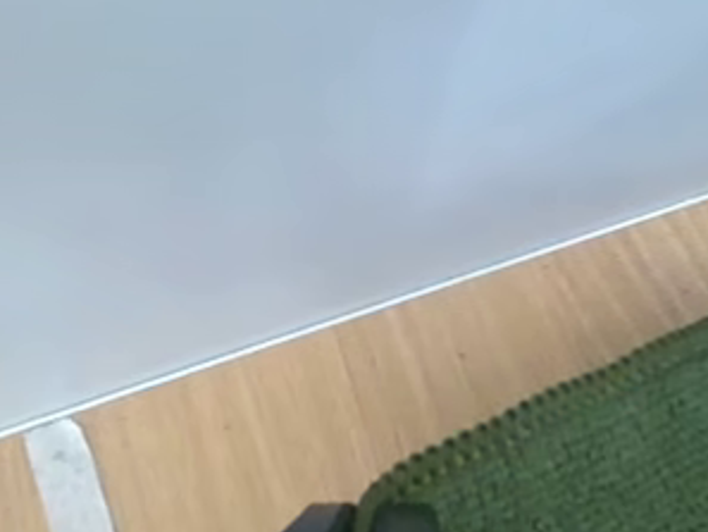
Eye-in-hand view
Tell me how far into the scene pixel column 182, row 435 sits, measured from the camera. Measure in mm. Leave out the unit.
194

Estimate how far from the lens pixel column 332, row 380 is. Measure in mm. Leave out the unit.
195

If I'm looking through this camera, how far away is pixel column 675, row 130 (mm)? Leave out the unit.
161

